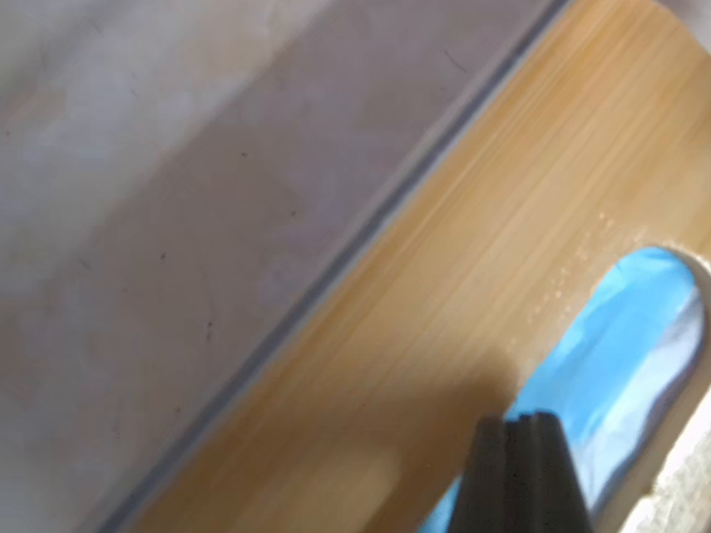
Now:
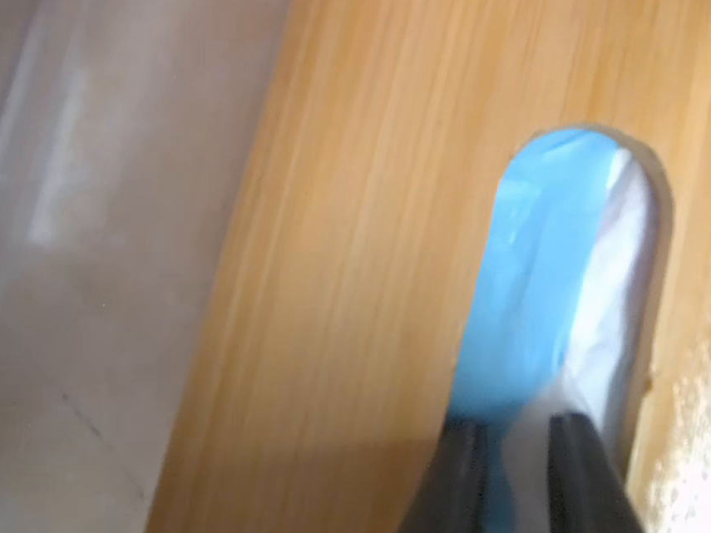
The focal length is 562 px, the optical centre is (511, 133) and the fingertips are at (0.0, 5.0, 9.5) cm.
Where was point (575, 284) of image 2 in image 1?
[624, 376]
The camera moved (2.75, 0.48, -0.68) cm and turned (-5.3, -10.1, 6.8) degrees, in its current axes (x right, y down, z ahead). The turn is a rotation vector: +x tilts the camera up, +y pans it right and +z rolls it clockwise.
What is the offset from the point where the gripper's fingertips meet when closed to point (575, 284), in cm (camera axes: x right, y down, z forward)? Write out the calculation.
Match in image 1: (624, 376)
Lens distortion: small
With the camera's turn undone = (624, 376) rotated by (5.3, 10.1, -6.8) degrees = (752, 307)
Shift in x = 752 - 575 = 177 px
Pixels from centre = 752 - 511 = 241 px
Depth = (focal length * move right - pixels from centre * move ahead) / shift = (562 * 2.75 - 241 * (-0.68)) / 177 = (1545.5 - (-163.88)) / 177 = 1709.38 / 177 = 9.7 cm
Right of the camera: about 1.1 cm
Down from the camera: about 2.4 cm
From the fingertips = (right, down, depth) - fingertips = (1.1, 2.4, 9.7) - (0.0, 5.0, 9.5) = (1.1, -2.6, 0.2) cm
Between the fingers? no
